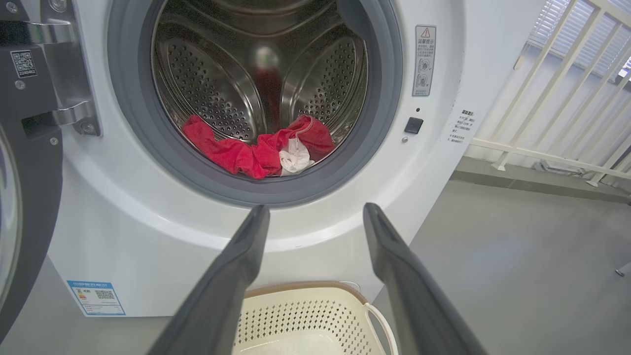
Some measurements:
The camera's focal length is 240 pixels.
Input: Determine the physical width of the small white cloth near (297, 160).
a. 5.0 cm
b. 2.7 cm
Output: a. 5.0 cm
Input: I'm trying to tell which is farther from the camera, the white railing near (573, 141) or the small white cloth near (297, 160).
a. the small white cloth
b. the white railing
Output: b. the white railing
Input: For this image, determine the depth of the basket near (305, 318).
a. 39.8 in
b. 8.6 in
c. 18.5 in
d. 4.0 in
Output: c. 18.5 in
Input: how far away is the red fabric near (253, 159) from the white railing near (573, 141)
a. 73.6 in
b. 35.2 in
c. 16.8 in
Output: a. 73.6 in
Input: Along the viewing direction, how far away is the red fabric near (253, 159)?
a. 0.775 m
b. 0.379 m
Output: b. 0.379 m
